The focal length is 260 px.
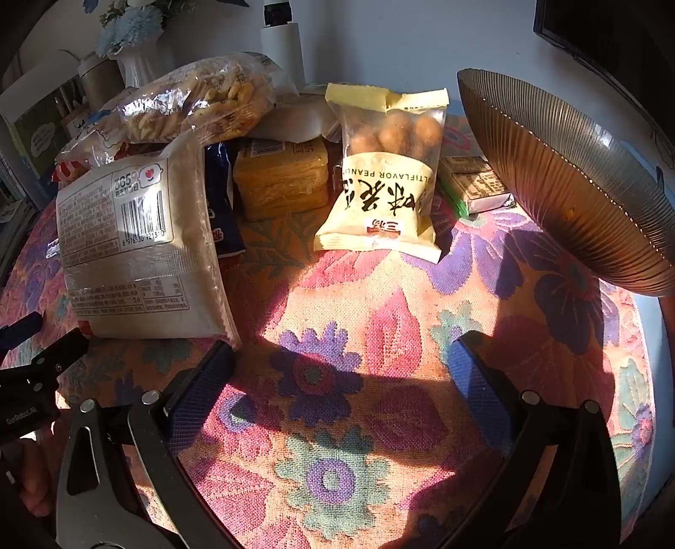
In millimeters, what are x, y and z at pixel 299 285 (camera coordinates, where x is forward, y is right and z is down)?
(130, -19, 7)

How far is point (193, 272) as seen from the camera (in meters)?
0.094

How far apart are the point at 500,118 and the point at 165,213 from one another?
0.159 meters

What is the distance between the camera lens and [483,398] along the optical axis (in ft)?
0.240

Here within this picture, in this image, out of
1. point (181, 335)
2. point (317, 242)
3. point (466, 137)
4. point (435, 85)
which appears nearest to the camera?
point (181, 335)

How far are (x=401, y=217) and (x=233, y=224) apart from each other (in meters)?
0.083

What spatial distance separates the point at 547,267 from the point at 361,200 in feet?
0.426

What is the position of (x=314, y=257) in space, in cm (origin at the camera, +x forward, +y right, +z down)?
(13.9, -1.2, -0.7)

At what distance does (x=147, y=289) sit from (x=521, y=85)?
0.363 metres

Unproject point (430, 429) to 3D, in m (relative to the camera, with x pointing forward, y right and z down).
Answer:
(0.089, 0.038, 0.066)

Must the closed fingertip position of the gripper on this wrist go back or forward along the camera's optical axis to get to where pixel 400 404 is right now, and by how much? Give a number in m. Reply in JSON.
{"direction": "back", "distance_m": 0.033}

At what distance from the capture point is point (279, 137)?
14.3cm

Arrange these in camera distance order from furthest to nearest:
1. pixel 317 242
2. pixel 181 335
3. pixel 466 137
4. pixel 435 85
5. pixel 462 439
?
pixel 435 85 > pixel 466 137 > pixel 317 242 > pixel 181 335 > pixel 462 439

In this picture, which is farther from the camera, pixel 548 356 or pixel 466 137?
pixel 466 137

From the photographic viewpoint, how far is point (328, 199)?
16.2 centimetres

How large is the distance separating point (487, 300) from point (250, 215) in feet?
0.474

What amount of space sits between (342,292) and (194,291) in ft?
0.227

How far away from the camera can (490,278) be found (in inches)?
5.02

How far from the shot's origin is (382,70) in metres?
0.296

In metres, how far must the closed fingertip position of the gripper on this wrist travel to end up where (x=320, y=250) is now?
0.051

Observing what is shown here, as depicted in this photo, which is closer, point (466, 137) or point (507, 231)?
point (507, 231)

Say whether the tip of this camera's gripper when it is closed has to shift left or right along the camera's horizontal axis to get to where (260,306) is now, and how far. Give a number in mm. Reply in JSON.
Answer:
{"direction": "left", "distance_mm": 39}

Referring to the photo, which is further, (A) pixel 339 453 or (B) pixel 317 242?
(B) pixel 317 242

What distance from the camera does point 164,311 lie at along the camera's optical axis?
9.9 cm

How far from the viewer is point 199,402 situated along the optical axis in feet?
0.242

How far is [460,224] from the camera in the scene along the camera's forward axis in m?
0.150

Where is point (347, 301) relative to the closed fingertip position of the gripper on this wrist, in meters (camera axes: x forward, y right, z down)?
(-0.005, 0.003, -0.022)
